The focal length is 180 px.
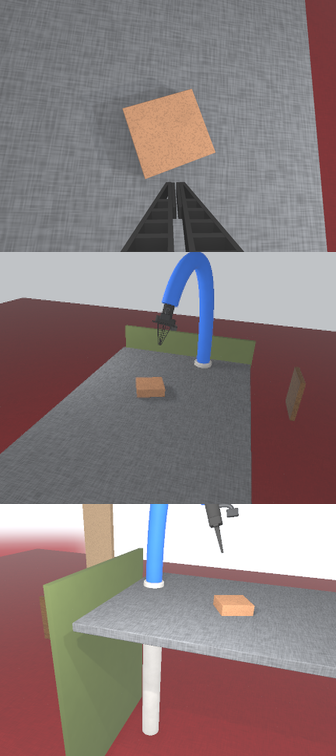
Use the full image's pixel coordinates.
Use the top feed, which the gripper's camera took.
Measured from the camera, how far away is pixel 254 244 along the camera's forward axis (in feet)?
1.00

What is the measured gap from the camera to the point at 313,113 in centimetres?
36.9

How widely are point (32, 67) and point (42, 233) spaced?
0.848 ft

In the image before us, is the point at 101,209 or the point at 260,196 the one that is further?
the point at 260,196

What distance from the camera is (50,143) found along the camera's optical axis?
0.918 feet

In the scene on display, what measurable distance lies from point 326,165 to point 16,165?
1.75 m

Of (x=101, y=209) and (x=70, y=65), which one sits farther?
(x=70, y=65)

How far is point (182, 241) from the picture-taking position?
287mm

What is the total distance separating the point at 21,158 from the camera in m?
0.27

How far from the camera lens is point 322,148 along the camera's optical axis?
1321 mm

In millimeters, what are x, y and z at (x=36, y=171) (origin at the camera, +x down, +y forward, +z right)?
(68, 270, -199)

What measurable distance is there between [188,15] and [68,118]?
0.30 m

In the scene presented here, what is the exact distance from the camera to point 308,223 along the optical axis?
0.33 meters

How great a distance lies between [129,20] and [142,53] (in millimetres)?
70

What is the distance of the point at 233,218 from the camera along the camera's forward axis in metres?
0.31

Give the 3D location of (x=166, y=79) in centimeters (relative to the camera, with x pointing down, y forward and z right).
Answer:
(-8.6, 32.9, -0.3)

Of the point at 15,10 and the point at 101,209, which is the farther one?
the point at 15,10
